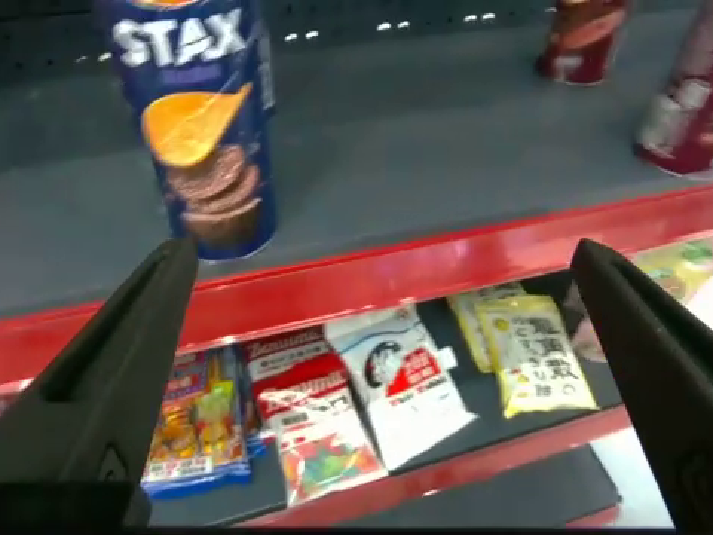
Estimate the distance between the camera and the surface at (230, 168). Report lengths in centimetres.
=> 23.9 cm
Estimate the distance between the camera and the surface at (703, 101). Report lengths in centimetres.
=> 31.9 cm
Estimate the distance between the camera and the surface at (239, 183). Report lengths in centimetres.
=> 24.7 cm
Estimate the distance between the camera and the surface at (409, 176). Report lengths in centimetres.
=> 34.1 cm
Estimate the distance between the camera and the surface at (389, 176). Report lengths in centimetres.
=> 34.0 cm
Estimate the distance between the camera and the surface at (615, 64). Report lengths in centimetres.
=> 47.8 cm
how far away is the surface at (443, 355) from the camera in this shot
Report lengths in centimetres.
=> 68.2 cm
